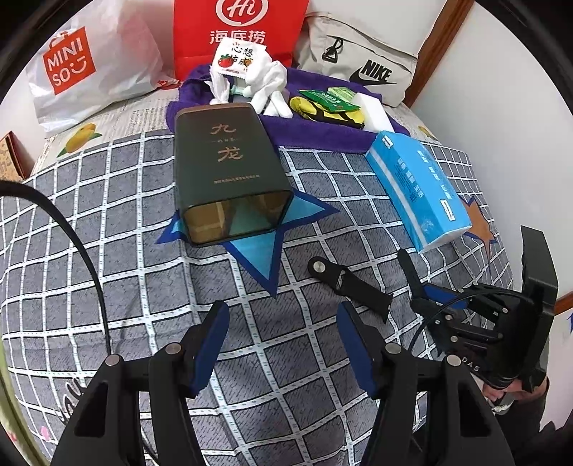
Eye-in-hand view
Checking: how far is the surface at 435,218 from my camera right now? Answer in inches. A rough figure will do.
I'd say 8 inches.
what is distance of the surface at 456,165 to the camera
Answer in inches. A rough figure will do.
Looks like 14 inches.
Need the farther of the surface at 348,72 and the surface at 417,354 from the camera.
It would be the surface at 348,72.
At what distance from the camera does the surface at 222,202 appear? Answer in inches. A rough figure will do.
About 5 inches.
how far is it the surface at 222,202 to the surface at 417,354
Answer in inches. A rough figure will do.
Somewhere around 9 inches.
